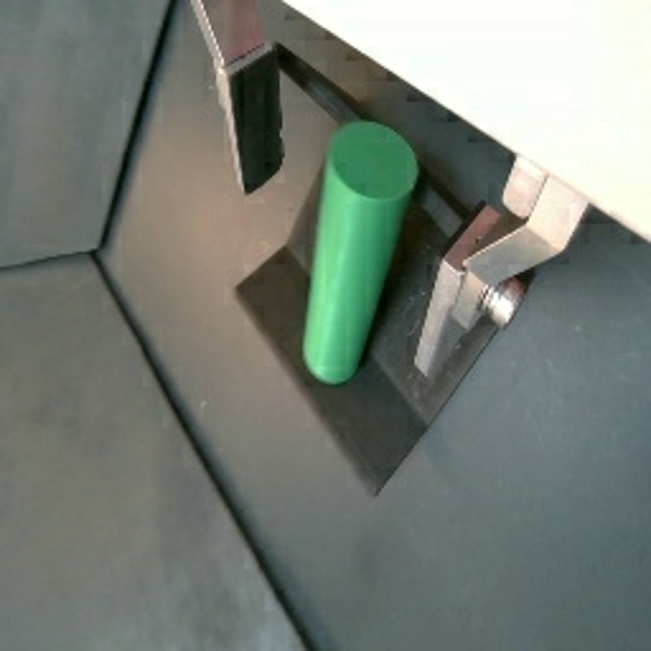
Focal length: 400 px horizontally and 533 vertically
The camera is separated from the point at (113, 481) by 30 cm.
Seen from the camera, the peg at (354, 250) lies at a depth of 15 cm.
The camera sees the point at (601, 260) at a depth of 17 cm.
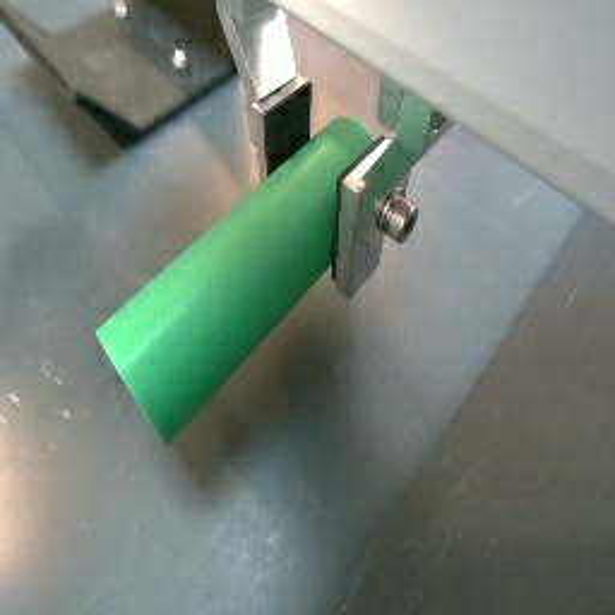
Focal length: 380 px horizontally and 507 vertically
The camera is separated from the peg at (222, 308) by 12 cm.
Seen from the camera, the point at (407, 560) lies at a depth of 11 cm.
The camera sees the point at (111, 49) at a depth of 26 cm.
